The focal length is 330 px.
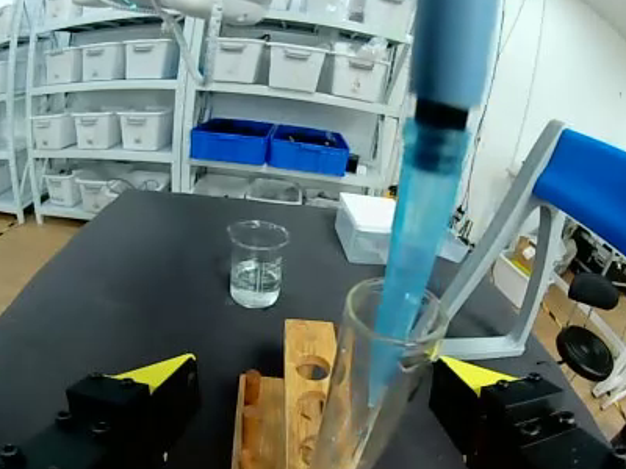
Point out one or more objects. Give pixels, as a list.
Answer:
- test tube [352,443]

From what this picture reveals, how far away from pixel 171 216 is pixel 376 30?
1.477 meters

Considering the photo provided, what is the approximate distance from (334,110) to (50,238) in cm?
209.6

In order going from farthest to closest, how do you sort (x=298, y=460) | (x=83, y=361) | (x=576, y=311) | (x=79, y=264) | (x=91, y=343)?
(x=576, y=311) → (x=79, y=264) → (x=91, y=343) → (x=83, y=361) → (x=298, y=460)

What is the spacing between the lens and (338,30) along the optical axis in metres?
1.569

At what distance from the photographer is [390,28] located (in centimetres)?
146.2

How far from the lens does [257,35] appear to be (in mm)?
1773

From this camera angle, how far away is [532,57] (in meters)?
1.979

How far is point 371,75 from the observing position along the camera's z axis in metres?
1.513

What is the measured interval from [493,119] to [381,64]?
1322 mm

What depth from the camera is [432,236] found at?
0.201 ft

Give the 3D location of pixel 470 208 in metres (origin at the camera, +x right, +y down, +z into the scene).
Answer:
(1.320, -0.226, 2.553)

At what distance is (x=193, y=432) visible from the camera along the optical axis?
213 millimetres

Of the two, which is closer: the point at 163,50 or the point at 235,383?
the point at 235,383

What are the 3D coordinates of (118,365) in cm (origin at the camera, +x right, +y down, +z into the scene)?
(-18.2, 11.9, 25.0)

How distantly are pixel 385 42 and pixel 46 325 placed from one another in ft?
5.341

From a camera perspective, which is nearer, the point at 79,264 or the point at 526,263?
the point at 79,264

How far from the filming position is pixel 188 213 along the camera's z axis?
1.843 feet
